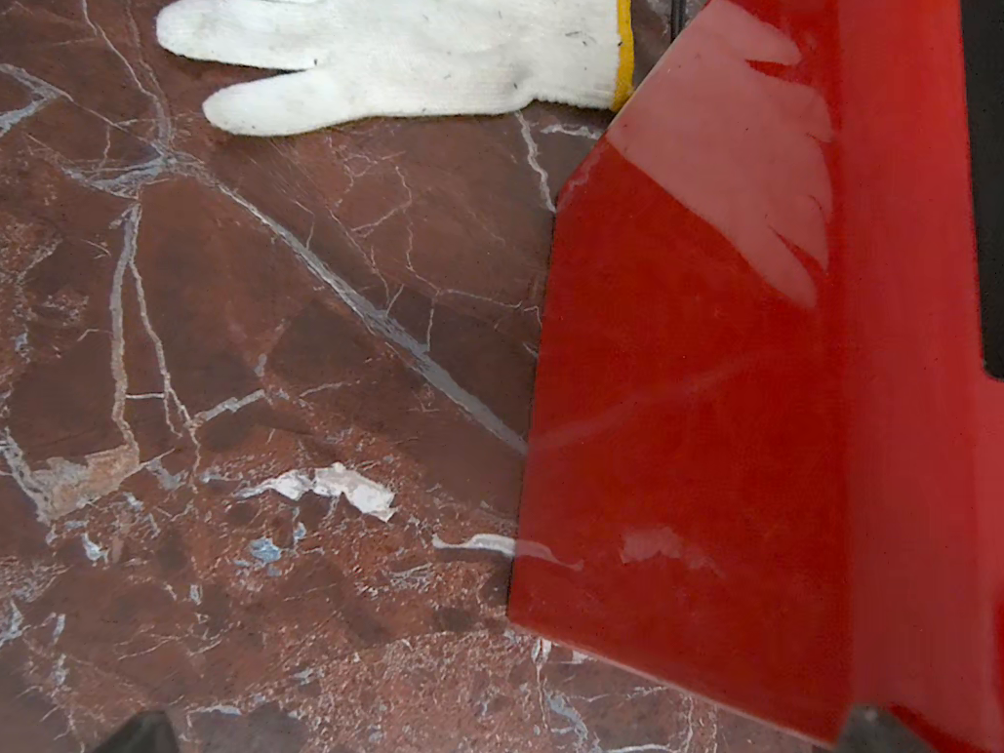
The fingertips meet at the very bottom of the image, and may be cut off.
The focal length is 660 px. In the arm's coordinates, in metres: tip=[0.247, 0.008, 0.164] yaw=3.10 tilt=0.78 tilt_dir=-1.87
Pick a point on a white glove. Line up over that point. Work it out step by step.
White glove: at (417, 6)
Spot straight below the gripper: (404, 638)
Error right in the image ≈ -0.006 m
Error up in the image ≈ 0.249 m
Image right, in the arm's axes = (cos(yaw), sin(yaw)) = (cos(3.10), sin(3.10)) = (-0.999, 0.042)
Image up, in the arm's axes = (-sin(yaw), cos(yaw)) = (-0.042, -0.999)
Move = error right × image right + error up × image up = -0.006 × (-0.999, 0.042) + 0.249 × (-0.042, -0.999) = (-0.004, -0.249) m
New position = tip + move = (0.247, 0.008) + (-0.004, -0.249) = (0.243, -0.241) m
Length of the move = √((-0.004)² + (-0.249)²) = 0.249 m
Lined up to begin with (within 0.02 m)? 0.249 ≥ 0.02, so no
